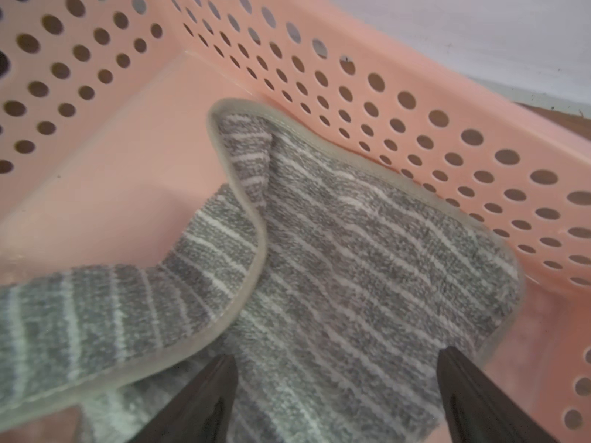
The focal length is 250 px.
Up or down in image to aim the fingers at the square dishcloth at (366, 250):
Up
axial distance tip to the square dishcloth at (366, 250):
2 inches
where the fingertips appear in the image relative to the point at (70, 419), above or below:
Above
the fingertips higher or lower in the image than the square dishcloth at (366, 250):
Lower
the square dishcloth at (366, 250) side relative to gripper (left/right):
Right
